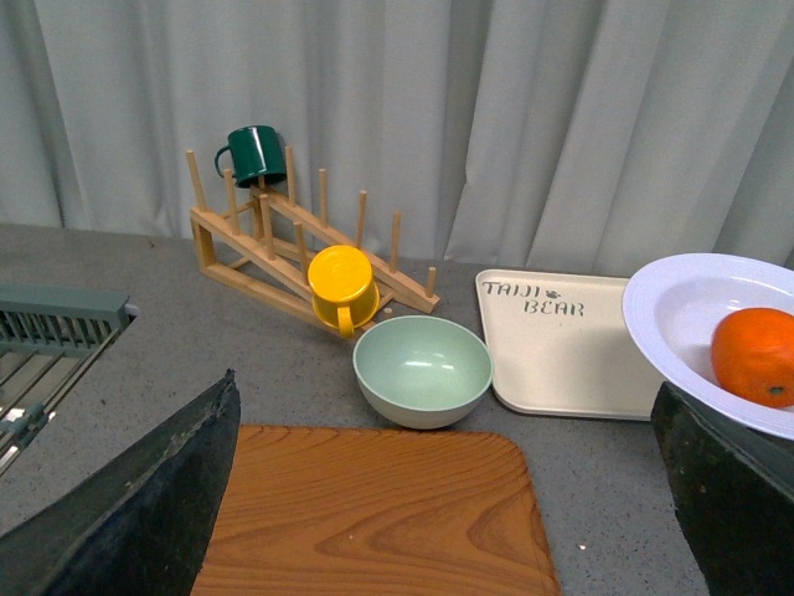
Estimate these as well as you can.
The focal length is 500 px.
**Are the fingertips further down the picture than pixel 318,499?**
no

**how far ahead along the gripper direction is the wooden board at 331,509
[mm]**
180 mm

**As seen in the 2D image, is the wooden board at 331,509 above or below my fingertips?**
below

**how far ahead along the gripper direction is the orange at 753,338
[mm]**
264 mm

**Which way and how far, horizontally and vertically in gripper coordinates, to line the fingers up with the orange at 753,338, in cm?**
29.1 cm to the right / 16.3 cm down

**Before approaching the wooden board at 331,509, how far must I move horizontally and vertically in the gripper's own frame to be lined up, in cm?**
6.1 cm to the left / 26.9 cm down

